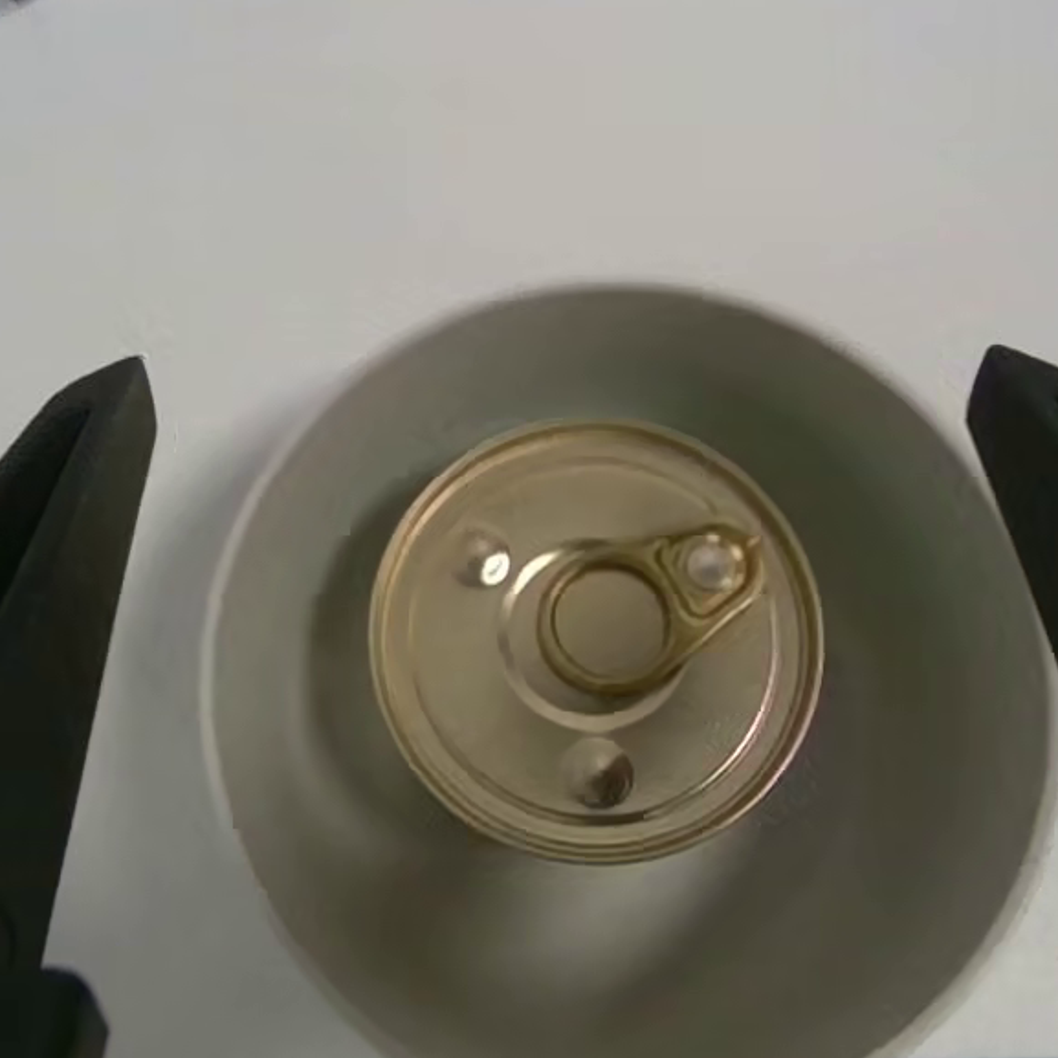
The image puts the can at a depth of 19.9 centimetres.
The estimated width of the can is 7.3 centimetres.
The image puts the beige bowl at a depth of 18.3 centimetres.
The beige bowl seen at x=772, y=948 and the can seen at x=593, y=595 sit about 6.1 centimetres from each other.
